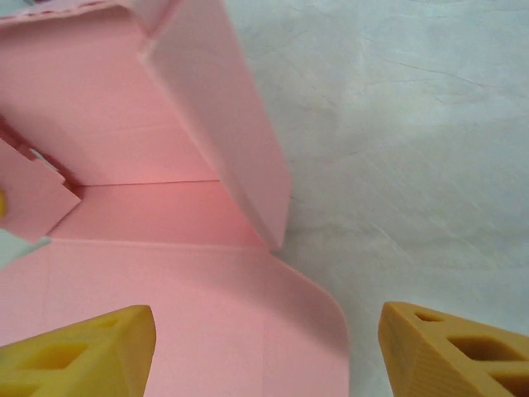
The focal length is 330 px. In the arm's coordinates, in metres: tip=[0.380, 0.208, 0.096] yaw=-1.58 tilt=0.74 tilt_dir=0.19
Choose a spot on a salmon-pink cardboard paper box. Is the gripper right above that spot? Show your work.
Salmon-pink cardboard paper box: at (133, 94)
Going straight down, the gripper lands at: (291, 307)
Offset right in the picture ≈ -0.054 m
Offset up in the picture ≈ 0.085 m
Picture right, in the arm's axes = (cos(yaw), sin(yaw)) = (cos(-1.58), sin(-1.58)) = (-0.009, -1.000)
Picture up, in the arm's axes = (-sin(yaw), cos(yaw)) = (1.000, -0.009)
Move = offset right × picture right + offset up × picture up = -0.054 × (-0.009, -1.000) + 0.085 × (1.000, -0.009) = (0.085, 0.053) m
Target = tip + move = (0.380, 0.208) + (0.085, 0.053) = (0.465, 0.261) m
Length of the move = √(0.085² + 0.053²) = 0.100 m
Lined up (within 0.02 m)? 0.100 ≥ 0.02, so no
